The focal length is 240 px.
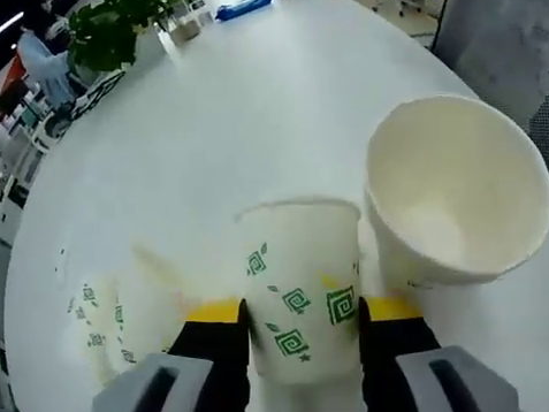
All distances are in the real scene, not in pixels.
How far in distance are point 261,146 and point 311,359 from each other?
18.7 cm

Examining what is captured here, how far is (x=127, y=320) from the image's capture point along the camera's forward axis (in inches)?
4.56

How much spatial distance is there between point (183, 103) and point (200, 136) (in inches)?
4.37

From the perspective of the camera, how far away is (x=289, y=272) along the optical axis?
0.095m

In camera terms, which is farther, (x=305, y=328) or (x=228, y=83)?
(x=228, y=83)

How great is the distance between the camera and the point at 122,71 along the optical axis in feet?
2.190

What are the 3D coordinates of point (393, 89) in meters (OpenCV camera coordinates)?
(0.123, -0.122, 0.212)

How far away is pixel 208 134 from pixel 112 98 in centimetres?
52.7

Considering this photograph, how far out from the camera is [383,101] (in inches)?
8.16

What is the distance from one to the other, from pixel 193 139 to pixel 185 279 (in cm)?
16.3

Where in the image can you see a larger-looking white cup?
(458,191)

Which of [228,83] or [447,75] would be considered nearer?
[447,75]

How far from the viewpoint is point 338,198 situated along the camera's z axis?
0.577ft

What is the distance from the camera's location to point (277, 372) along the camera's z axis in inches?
3.52

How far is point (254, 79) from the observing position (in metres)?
0.296

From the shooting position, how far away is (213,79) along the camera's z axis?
13.26 inches

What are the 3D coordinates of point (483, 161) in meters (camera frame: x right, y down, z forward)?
(0.093, -0.018, 0.077)

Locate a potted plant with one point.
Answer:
(122, 18)

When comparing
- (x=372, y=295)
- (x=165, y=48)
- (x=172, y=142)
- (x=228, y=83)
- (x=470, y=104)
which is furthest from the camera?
(x=165, y=48)

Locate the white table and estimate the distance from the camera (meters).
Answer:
(272, 105), 0.254 meters
